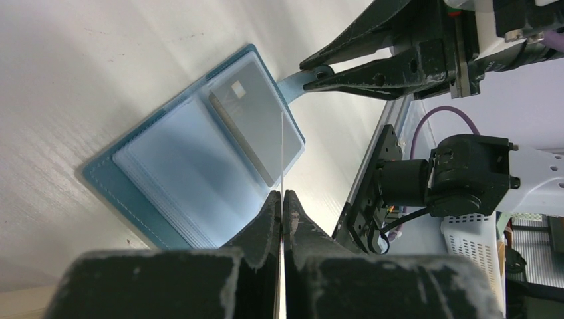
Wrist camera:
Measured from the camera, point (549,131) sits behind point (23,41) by 417 mm.
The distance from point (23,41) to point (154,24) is 67 mm.
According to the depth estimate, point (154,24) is 176 mm from the camera.
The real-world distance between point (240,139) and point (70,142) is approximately 100 mm.
